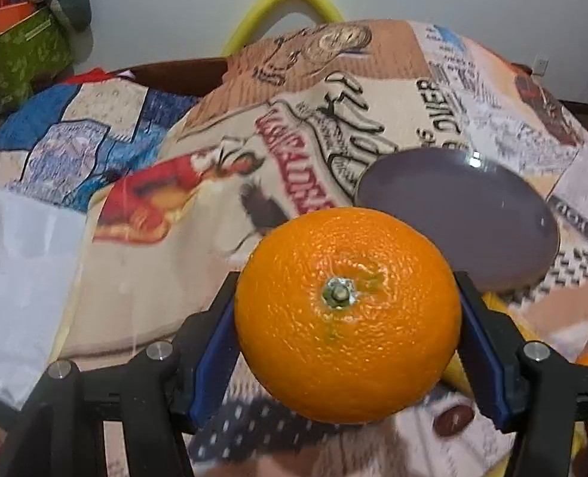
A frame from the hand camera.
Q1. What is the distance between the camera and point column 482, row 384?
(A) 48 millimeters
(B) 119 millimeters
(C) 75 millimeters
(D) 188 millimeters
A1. (C)

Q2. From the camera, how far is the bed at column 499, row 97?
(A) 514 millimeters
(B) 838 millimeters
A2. (A)

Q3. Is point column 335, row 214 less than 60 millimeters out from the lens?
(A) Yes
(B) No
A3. (B)

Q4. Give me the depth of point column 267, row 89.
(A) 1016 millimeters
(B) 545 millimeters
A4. (B)

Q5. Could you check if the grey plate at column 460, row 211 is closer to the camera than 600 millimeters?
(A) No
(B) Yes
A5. (B)

